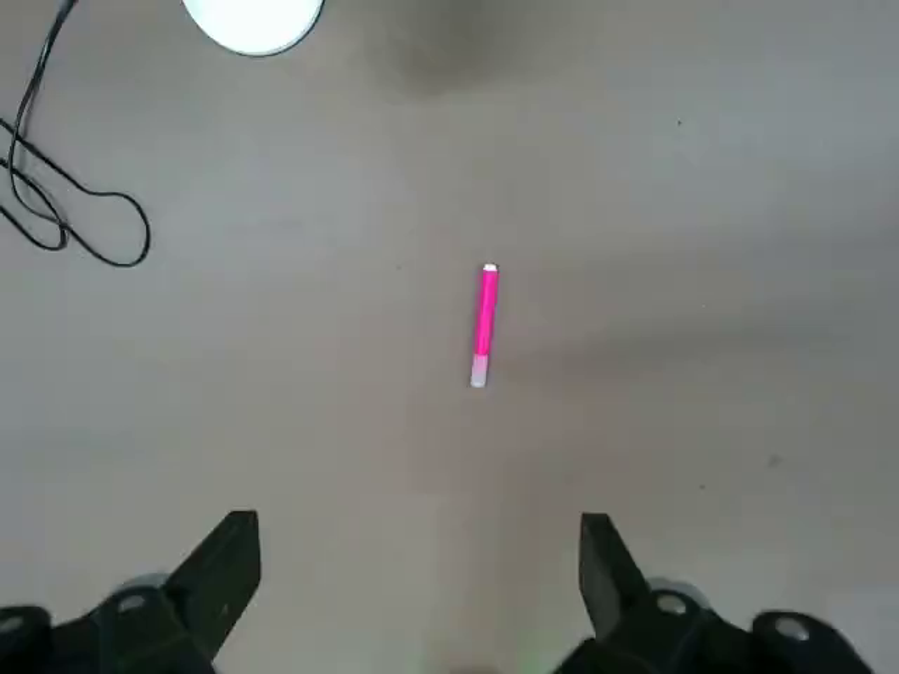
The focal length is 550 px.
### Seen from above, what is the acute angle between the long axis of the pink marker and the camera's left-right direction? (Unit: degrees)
84 degrees

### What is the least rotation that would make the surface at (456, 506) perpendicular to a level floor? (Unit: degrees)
90 degrees

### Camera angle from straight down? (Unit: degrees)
11 degrees

